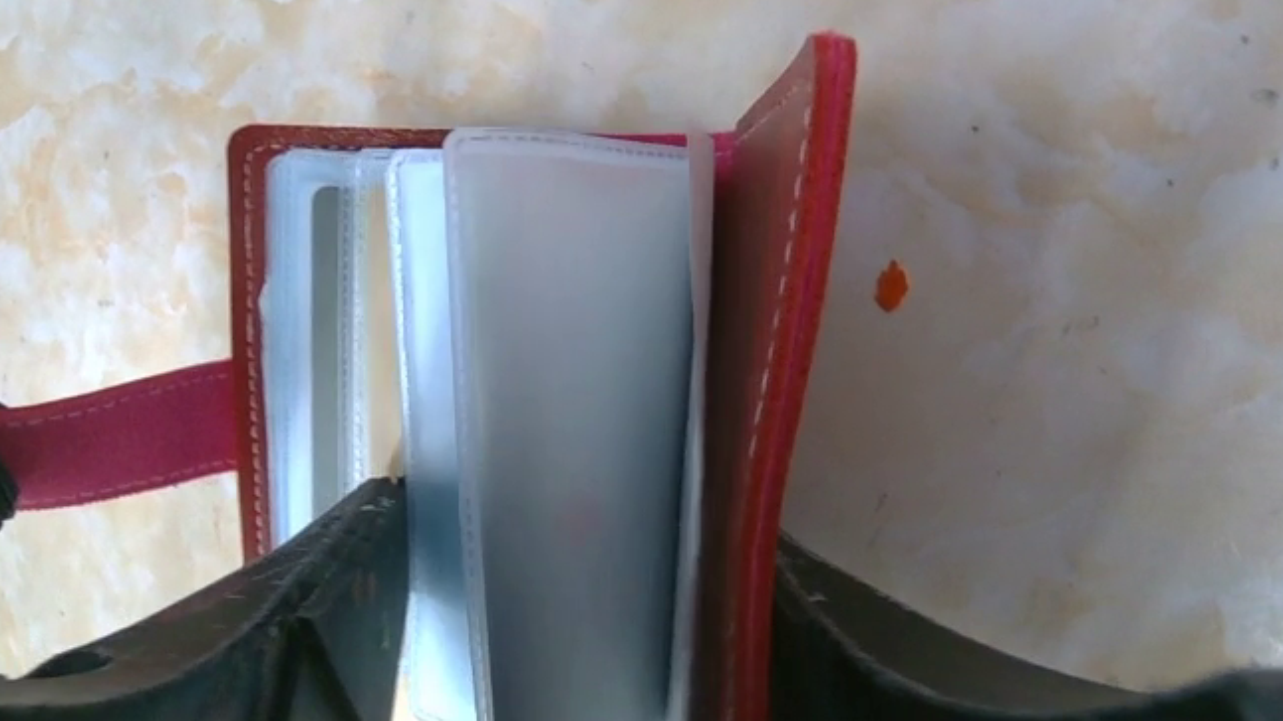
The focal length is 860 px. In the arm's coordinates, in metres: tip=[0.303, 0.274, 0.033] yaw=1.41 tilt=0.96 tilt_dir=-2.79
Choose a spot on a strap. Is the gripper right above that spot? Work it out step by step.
Strap: pixel (128, 439)
Spot straight below the gripper: (547, 495)
Gap right in the picture: about -0.051 m
Gap up in the picture: about 0.011 m
Picture right, in the arm's axes = (cos(yaw), sin(yaw)) = (cos(1.41), sin(1.41)) = (0.160, 0.987)
Picture up, in the arm's axes = (-sin(yaw), cos(yaw)) = (-0.987, 0.160)
Move = gap right * picture right + gap up * picture up = -0.051 * (0.160, 0.987) + 0.011 * (-0.987, 0.160) = (-0.019, -0.049) m
Target = tip + move = (0.303, 0.274) + (-0.019, -0.049) = (0.284, 0.225) m
Length of the move = sqrt((-0.019)^2 + (-0.049)^2) = 0.053 m
Lined up (within 0.02 m)? 0.053 >= 0.02, so no
